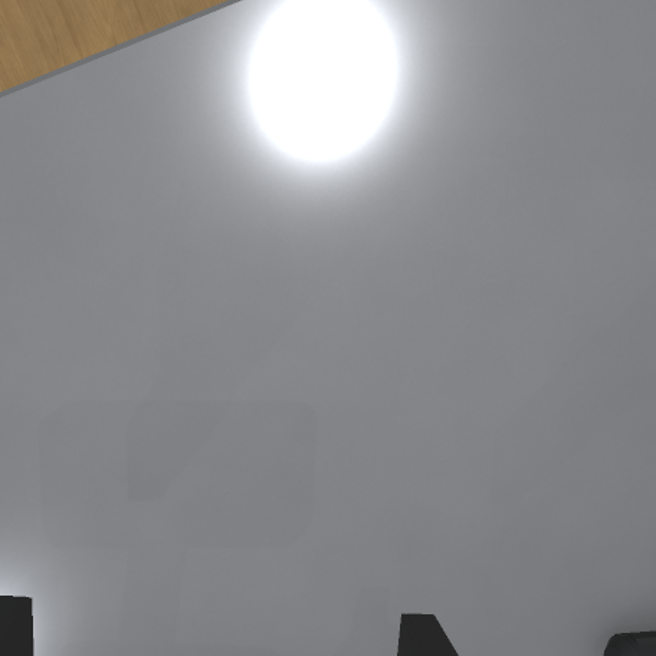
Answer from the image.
Q: Along the approach vector, what's the offset from the TCP to pixel (28, 508)? Measure in mm.
A: 30 millimetres.
Q: Would moving the gripper 12 millimetres in its pointing direction leave it still before pixel (443, 190)? Yes or no?
A: Yes.
Q: What's the lateral misalignment of pixel (190, 363) relative to the jaws? Measure in mm.
A: 9 millimetres to the left.
Q: You're looking through the wrist camera. How would you move to aim straight at pixel (443, 190)? Measure in mm.
A: 59 millimetres to the right, then 112 millimetres up.
Q: How far must I push the gripper forward so the fingertips line up with pixel (190, 363)? Measure in mm.
A: 29 millimetres.
